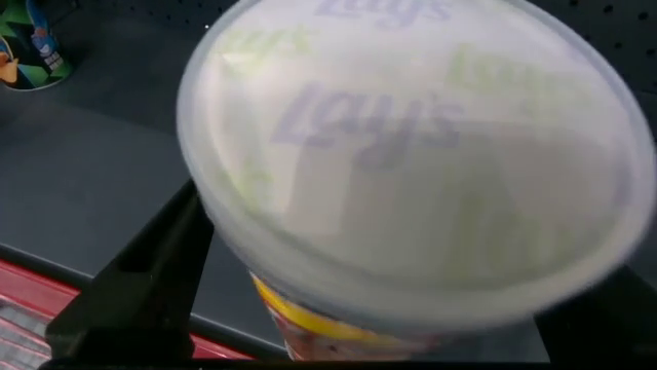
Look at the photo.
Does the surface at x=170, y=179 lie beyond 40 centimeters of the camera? no
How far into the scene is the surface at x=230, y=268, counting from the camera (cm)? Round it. 24 centimeters
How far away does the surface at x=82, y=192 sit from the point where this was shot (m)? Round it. 0.27 meters
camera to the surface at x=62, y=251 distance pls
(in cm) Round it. 24 centimeters
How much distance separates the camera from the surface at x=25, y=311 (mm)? 246 millimeters
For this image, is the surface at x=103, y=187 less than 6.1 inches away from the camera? no
